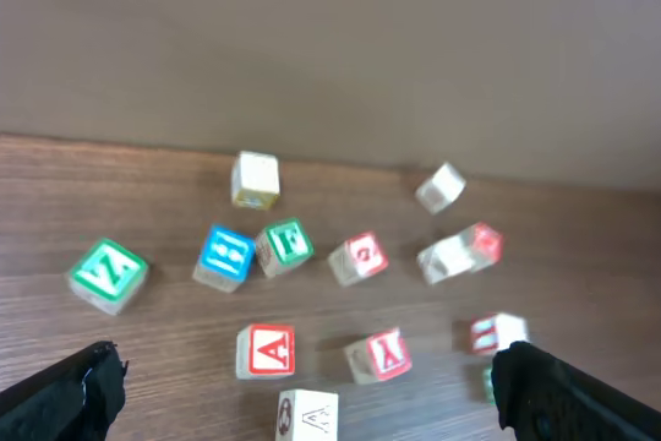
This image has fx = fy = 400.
**Which side of the red-faced cube at (378, 357) are the gripper jaws on in the image, right or left?**
left

**Seen in this image, does the gripper lie left or right of the cream cube at (438, 191)?**
left

**Is 5 inches forward too far, in the sense that the gripper's fingertips would go past the cream cube at (438, 191)?**
nope

**To get the red-faced cube at (378, 357) to the cream cube at (438, 191), which way does it have to go in the frame: down or up?**
up

